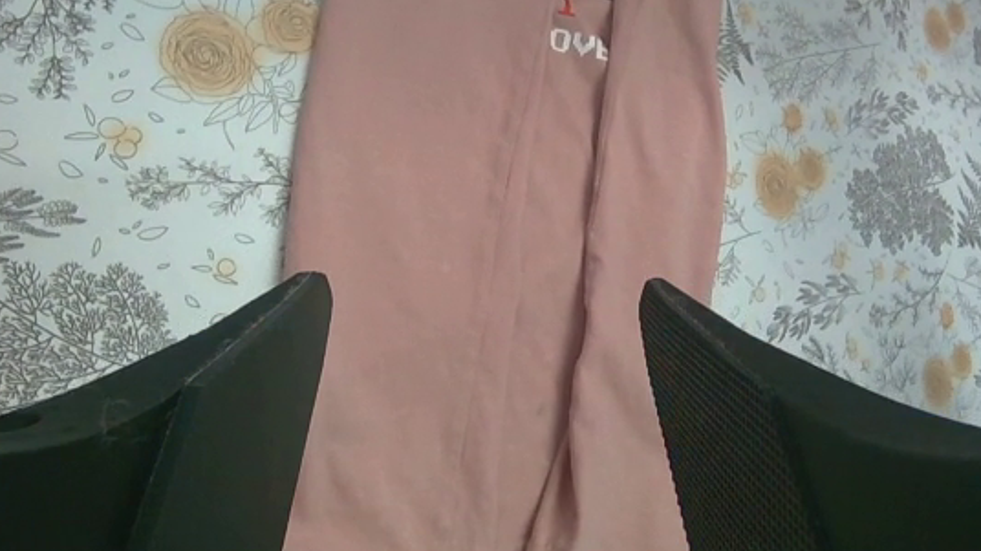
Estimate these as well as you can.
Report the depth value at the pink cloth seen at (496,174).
about 37.3 cm
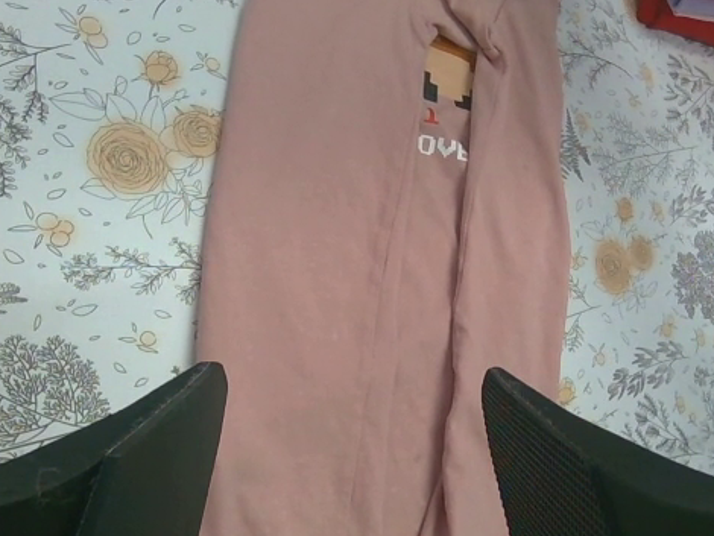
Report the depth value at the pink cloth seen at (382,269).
about 36.5 cm
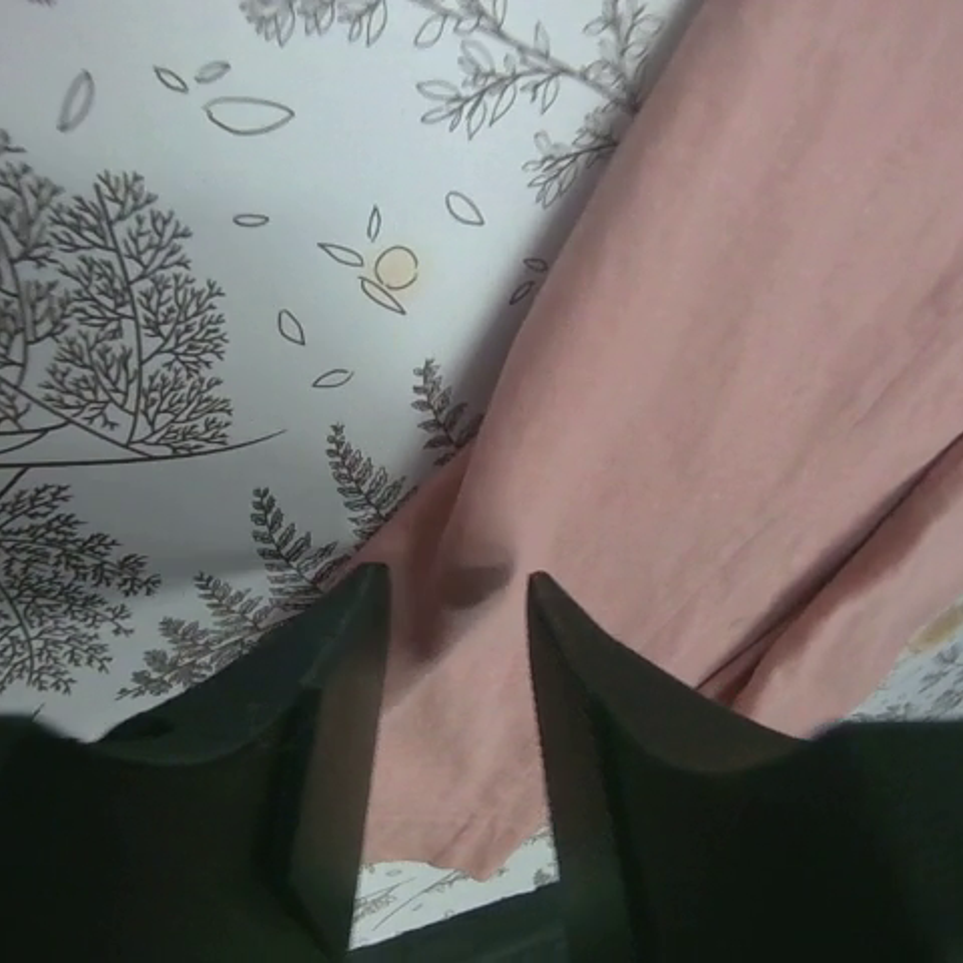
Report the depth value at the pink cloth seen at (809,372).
about 17.9 cm
